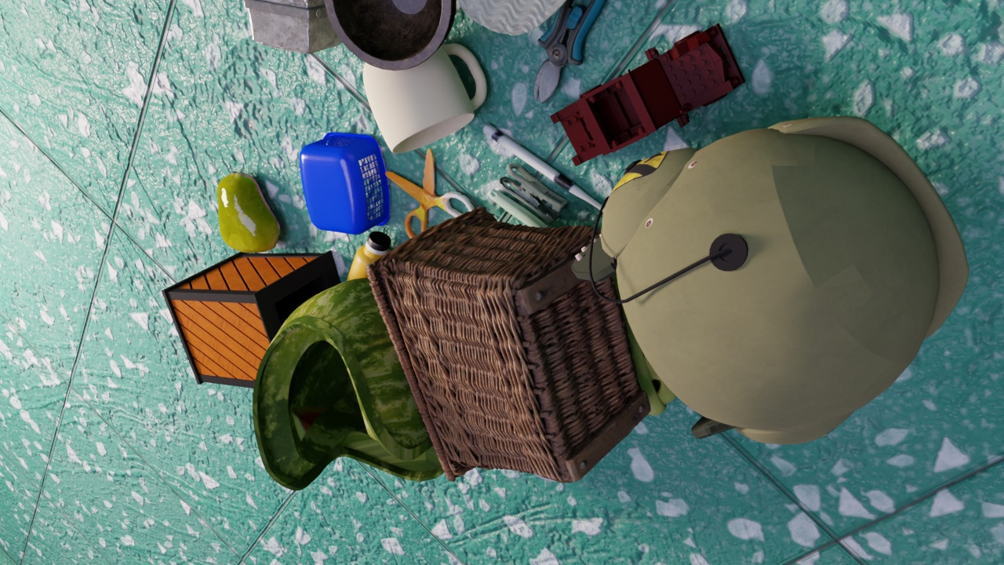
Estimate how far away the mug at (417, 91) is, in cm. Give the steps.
Opposite edges: (370, 109), (486, 82)
Real span across the line of sight ≈ 12.1 cm
Span in the image = sqrt((486 - 370)^2 + (109 - 82)^2) = 119 px
Focal length ≈ 720 px
Depth = focal length * real span / span in the image = 720 * 12.1 / 119 = 73.2 cm
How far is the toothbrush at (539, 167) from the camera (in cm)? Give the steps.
Opposite edges: (483, 127), (601, 205)
Real span across the line of sight ≈ 14.6 cm
Span in the image = sqrt((601 - 483)^2 + (205 - 127)^2) = 141 px
Depth = focal length * real span / span in the image = 720 * 14.6 / 141 = 74.6 cm
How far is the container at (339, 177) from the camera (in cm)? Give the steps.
Opposite edges: (345, 133), (345, 233)
Real span across the line of sight ≈ 12.0 cm
Span in the image = 233 - 133 = 100 px
Depth = focal length * real span / span in the image = 720 * 12.0 / 100 = 86.4 cm
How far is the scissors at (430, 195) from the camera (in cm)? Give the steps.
Opposite edges: (428, 149), (459, 215)
Real span across the line of sight ≈ 8.5 cm
Span in the image = sqrt((459 - 428)^2 + (215 - 149)^2) = 73 px
Depth = focal length * real span / span in the image = 720 * 8.5 / 73 = 83.8 cm
